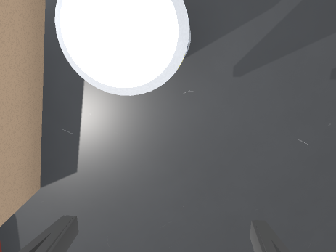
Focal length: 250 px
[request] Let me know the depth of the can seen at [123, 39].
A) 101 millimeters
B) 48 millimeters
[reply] A) 101 millimeters
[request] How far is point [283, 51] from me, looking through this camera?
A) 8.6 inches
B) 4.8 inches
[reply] A) 8.6 inches
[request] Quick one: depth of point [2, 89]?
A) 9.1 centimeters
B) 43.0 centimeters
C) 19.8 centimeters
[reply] C) 19.8 centimeters
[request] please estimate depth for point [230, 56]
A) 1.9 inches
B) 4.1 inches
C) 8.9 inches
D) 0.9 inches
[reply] C) 8.9 inches
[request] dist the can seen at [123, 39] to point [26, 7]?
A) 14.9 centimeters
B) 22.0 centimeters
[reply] A) 14.9 centimeters
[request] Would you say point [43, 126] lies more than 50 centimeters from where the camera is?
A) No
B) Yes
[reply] A) No
